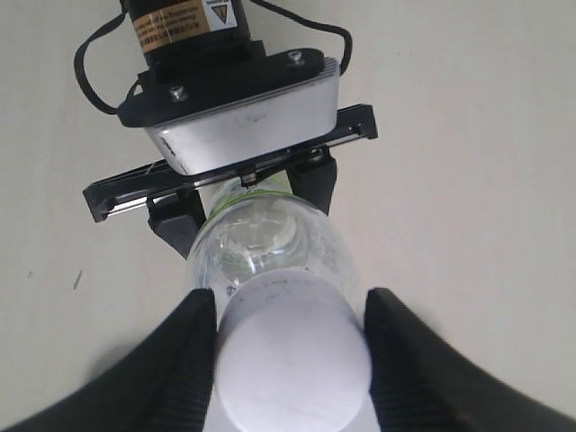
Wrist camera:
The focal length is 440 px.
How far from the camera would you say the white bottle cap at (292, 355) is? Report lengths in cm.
9.9 cm
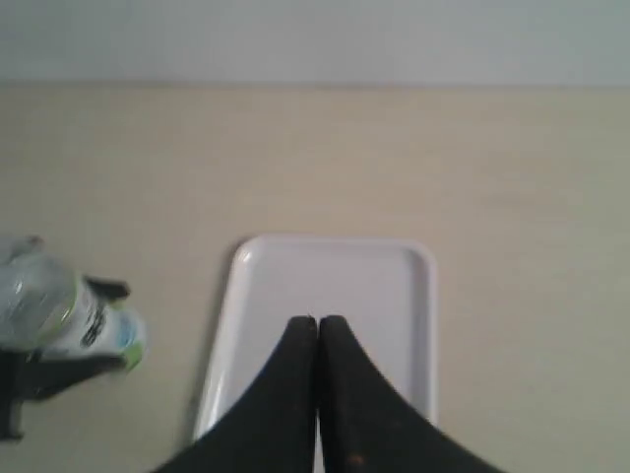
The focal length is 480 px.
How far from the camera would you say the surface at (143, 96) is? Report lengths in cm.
66.5 cm
